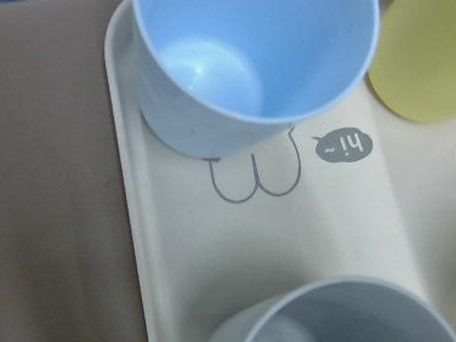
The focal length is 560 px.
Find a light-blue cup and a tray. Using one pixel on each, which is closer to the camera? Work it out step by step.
Light-blue cup: at (256, 11), depth ≈ 22.0 cm
Tray: at (432, 209), depth ≈ 26.2 cm
Depths: 22.0 < 26.2
Answer: light-blue cup
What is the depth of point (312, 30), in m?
0.202
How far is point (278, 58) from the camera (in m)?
0.228
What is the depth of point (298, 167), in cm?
25.2
